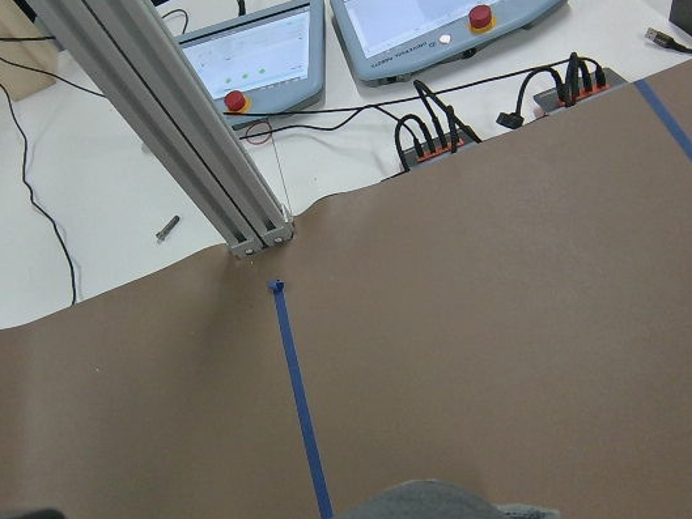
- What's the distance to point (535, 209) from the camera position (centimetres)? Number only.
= 56.6
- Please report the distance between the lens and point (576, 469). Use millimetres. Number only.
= 444
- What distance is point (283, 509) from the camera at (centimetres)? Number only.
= 49.1
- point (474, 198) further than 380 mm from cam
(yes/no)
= yes
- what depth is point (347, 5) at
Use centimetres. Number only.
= 92.4
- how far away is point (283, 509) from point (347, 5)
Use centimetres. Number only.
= 73.2
